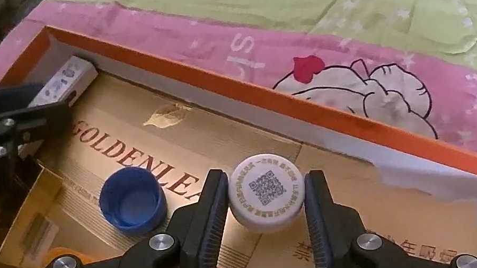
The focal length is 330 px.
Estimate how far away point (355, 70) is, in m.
0.181
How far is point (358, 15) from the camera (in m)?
0.208
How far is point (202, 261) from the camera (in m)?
0.069
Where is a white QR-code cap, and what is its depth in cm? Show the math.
Position in the image: (267, 187)
Endpoints: (266, 153), (266, 232)
Size in the image = 232 - 153 = 79 px
Physical size ≈ 3.0 cm
Distance from the camera = focal length * physical size / size in the image = 330 * 3.0 / 79 = 12.5 cm
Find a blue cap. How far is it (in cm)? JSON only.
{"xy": [131, 199], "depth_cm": 13.4}
